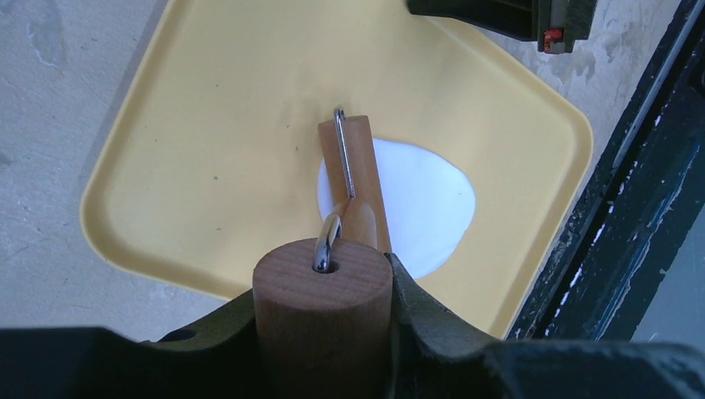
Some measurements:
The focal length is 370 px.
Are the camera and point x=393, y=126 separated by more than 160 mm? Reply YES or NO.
YES

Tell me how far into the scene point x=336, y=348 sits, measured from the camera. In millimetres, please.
78 mm

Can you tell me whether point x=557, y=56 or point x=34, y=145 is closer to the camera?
Point x=34, y=145

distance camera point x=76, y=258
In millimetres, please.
203 mm

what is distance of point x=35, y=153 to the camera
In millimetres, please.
188 mm

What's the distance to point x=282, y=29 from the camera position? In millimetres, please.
212 mm

